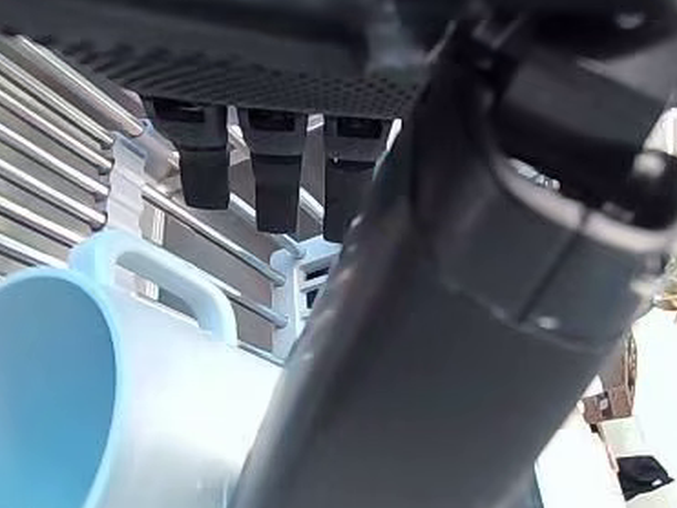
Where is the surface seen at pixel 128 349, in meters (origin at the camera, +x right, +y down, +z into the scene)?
(-0.040, 0.018, 0.107)

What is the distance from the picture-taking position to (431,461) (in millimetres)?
69

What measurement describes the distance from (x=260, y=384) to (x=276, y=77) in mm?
72

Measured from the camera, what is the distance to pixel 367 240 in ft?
0.208

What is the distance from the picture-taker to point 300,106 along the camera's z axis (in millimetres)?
94

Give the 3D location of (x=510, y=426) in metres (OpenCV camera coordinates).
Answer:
(0.020, 0.020, 0.065)

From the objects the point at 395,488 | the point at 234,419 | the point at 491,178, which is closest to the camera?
the point at 491,178

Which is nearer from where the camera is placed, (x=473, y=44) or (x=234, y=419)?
(x=473, y=44)

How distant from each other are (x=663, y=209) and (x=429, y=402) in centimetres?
3.3

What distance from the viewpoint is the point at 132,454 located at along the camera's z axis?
100 millimetres

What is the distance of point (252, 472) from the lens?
86mm

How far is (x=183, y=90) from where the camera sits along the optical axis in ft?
0.271

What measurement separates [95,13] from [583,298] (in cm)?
5.6

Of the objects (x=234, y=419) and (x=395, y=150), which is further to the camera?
(x=234, y=419)

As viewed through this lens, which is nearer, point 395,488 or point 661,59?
point 661,59

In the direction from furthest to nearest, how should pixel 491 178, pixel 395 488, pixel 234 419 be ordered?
pixel 234 419
pixel 395 488
pixel 491 178

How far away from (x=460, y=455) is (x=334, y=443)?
0.016 metres

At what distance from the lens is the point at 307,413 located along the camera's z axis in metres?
0.070

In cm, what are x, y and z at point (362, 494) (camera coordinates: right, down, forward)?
(0.3, 3.2, 7.4)

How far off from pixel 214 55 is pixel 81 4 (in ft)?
0.042

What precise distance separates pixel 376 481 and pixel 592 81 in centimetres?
5.4

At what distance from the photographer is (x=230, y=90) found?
0.084 metres

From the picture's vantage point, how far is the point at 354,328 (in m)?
0.063
